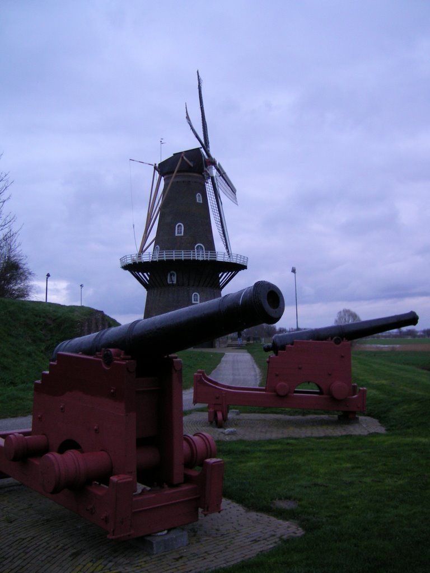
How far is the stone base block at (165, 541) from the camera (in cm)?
450.8
